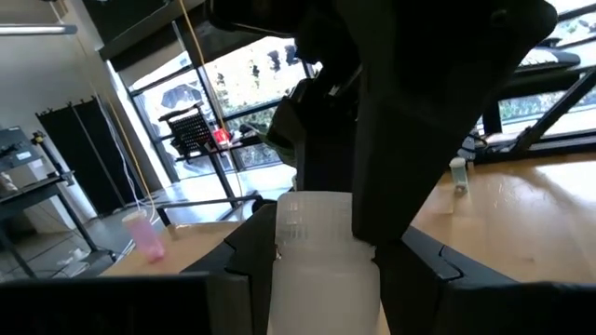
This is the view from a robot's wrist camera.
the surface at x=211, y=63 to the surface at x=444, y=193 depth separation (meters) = 3.3
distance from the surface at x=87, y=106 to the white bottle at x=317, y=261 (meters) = 5.0
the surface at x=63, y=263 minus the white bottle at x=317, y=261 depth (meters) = 3.0
